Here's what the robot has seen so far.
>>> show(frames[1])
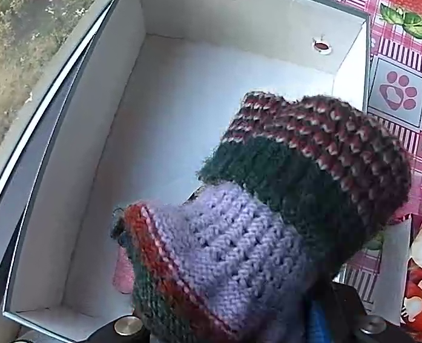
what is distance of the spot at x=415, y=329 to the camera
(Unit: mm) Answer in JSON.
{"estimate_mm": 229}
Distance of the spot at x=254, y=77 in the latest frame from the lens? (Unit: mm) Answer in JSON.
{"estimate_mm": 348}
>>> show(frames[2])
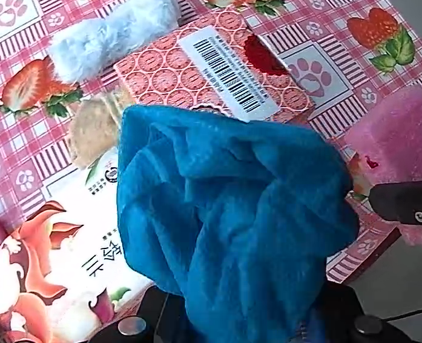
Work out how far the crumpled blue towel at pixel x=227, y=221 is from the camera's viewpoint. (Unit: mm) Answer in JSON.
{"estimate_mm": 87}
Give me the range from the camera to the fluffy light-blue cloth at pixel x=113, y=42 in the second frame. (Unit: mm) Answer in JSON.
{"estimate_mm": 319}
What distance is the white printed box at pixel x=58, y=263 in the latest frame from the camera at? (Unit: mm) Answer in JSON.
{"estimate_mm": 229}
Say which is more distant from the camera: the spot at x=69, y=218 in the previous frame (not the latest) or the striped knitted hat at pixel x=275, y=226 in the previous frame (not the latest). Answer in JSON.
{"estimate": "spot at x=69, y=218 in the previous frame (not the latest)"}
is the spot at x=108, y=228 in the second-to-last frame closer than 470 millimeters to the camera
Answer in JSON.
{"estimate": true}
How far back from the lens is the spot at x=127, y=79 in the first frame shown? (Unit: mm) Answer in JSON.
{"estimate_mm": 346}
